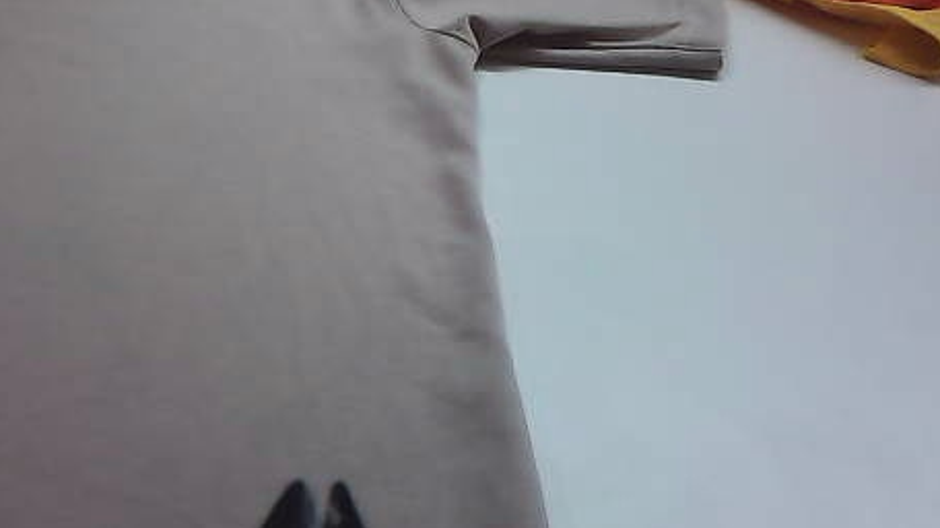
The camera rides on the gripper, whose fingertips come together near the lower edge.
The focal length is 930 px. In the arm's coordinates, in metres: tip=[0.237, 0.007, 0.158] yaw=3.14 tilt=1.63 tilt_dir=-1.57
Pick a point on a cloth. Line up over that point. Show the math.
Cloth: pixel (110, 238)
Spot straight below the gripper: below the picture
Offset right in the picture ≈ -0.097 m
Offset up in the picture ≈ 0.214 m
Picture right, in the arm's axes = (cos(yaw), sin(yaw)) = (cos(3.14), sin(3.14)) = (-1.000, 0.002)
Picture up, in the arm's axes = (-sin(yaw), cos(yaw)) = (-0.002, -1.000)
Move = offset right * picture right + offset up * picture up = -0.097 * (-1.000, 0.002) + 0.214 * (-0.002, -1.000) = (0.097, -0.214) m
New position = tip + move = (0.237, 0.007) + (0.097, -0.214) = (0.334, -0.207) m
Length of the move = sqrt(0.097^2 + (-0.214)^2) = 0.235 m
Lined up before the move (within 0.02 m)? 0.235 >= 0.02, so no
